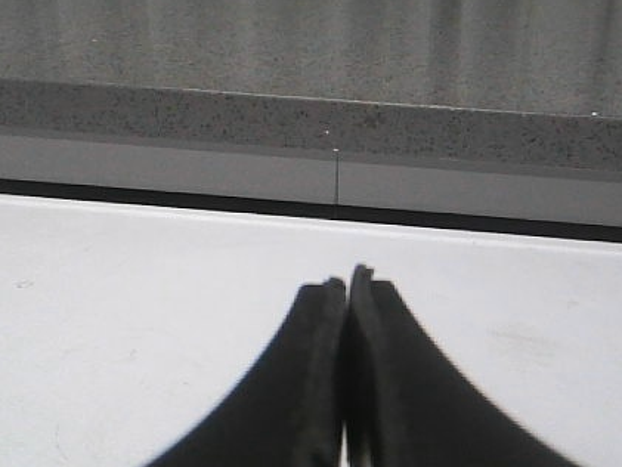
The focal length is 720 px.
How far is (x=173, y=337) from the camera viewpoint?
42.6 cm

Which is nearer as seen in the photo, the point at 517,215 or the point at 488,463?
the point at 488,463

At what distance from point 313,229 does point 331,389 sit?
44.6 centimetres

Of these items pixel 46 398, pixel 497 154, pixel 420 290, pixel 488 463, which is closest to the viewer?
pixel 488 463

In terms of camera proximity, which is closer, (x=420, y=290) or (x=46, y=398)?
(x=46, y=398)

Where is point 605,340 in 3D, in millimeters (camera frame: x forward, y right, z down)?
(427, 172, 62)

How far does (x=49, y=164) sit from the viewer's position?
56.8 cm

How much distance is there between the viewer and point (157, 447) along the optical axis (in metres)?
0.356

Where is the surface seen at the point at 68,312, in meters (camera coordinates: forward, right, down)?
(0.445, -0.143, 0.046)

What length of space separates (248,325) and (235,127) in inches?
6.20

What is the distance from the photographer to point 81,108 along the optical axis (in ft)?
1.750

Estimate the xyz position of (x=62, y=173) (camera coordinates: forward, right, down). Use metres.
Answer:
(0.571, -0.192, -0.047)

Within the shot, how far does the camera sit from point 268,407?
0.277 ft

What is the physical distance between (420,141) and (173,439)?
0.261m

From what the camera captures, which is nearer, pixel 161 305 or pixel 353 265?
pixel 161 305

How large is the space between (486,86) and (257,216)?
0.200m

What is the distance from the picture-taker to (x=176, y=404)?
38.0cm

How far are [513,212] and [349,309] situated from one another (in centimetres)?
44.2

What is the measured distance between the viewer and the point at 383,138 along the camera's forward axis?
509 millimetres

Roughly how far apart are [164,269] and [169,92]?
0.127 metres

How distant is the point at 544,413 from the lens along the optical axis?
1.235 feet

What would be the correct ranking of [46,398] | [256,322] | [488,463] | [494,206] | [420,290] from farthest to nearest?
[494,206], [420,290], [256,322], [46,398], [488,463]

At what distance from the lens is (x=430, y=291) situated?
0.469 metres
